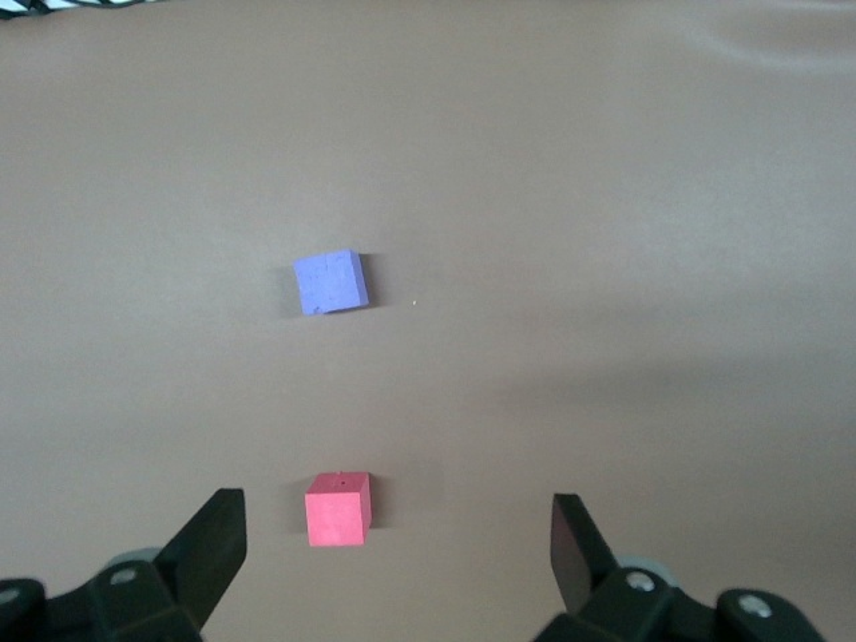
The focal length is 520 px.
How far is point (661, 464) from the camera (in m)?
0.598
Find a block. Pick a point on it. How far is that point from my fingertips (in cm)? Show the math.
Where the fingertips would meet: pixel (399, 522), depth: about 16.4 cm
Block: pixel (337, 495), depth: about 55.0 cm
Forward = object depth - fingertip depth = 55.0 - 16.4 = 38.6 cm
Right of the fingertips: about -9.0 cm
Down from the fingertips: about 11.7 cm
Distance = sqrt(forward^2 + right^2 + down^2) = sqrt(38.6^2 + (-9.0)^2 + 11.7^2) = 41.3 cm
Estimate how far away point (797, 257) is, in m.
0.576
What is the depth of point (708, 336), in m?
0.585
